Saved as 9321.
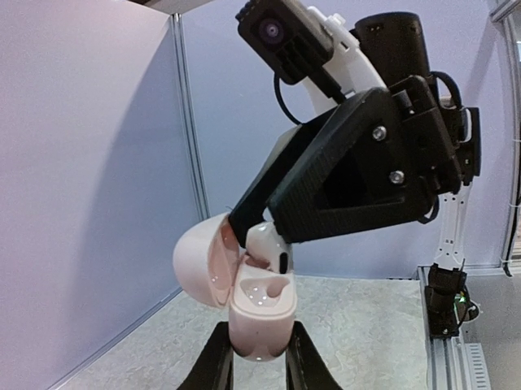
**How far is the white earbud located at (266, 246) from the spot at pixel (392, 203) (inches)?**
2.4 in

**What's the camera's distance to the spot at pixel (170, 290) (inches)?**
32.7 in

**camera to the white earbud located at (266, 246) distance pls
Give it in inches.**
3.7 in

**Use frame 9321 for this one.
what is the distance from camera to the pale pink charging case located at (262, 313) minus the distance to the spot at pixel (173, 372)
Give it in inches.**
-16.3 in

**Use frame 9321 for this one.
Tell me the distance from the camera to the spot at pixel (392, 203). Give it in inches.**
4.5 in

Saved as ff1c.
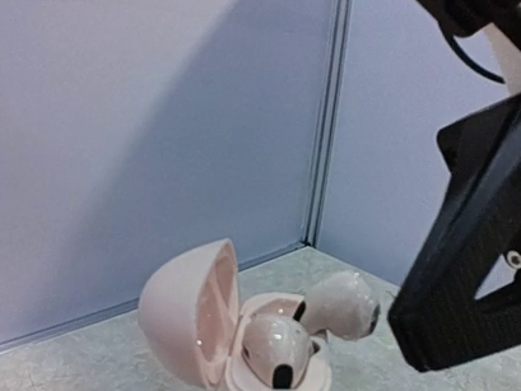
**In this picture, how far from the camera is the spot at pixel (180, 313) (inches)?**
2.9 in

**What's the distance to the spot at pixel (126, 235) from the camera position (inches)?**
26.8 in

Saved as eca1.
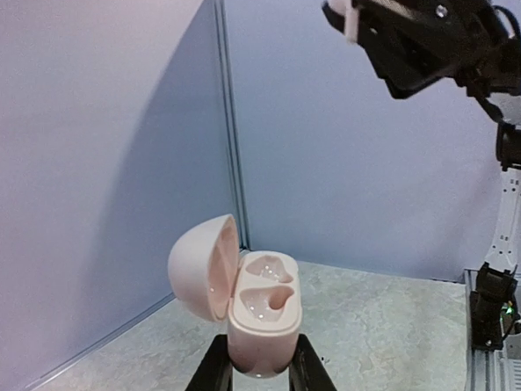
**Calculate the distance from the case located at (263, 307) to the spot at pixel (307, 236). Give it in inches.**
34.1 in

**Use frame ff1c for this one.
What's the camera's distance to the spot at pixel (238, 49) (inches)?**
29.3 in

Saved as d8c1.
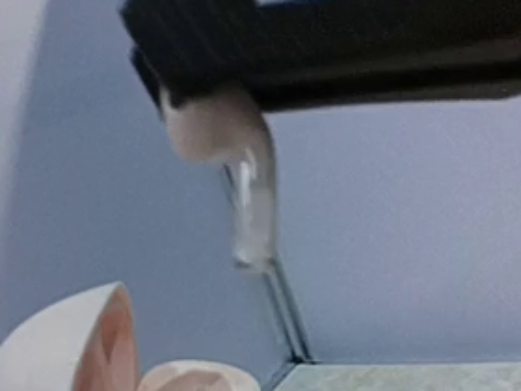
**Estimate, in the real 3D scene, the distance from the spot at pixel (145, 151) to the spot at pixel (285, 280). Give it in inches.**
12.5 in

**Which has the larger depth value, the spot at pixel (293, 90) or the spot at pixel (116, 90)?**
the spot at pixel (116, 90)

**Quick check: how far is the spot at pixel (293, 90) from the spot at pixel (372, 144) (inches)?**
29.9 in

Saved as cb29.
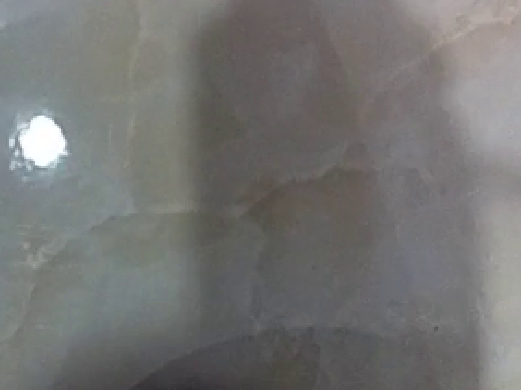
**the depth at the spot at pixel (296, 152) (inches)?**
3.7 in

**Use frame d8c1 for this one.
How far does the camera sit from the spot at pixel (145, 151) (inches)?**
33.6 in

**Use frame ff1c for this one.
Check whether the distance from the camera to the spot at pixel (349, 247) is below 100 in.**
yep

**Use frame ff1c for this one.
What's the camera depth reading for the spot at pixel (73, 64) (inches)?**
21.0 in

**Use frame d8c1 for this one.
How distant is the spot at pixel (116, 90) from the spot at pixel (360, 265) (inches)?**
16.8 in

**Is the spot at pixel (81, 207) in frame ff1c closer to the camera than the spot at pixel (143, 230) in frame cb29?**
nope

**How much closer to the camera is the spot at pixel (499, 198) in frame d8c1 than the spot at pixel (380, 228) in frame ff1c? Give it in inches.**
6.8 in

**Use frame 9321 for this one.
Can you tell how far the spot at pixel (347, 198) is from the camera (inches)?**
5.2 in

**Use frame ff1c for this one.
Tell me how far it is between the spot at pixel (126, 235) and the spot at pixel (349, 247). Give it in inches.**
21.3 in

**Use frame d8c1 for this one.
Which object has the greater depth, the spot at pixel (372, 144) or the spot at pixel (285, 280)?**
the spot at pixel (285, 280)

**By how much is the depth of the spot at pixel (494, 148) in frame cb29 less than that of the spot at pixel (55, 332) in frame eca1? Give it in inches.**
15.6 in

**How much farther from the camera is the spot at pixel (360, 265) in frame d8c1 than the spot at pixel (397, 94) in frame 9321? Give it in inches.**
31.5 in

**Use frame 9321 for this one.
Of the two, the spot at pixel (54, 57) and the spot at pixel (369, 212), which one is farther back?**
the spot at pixel (54, 57)

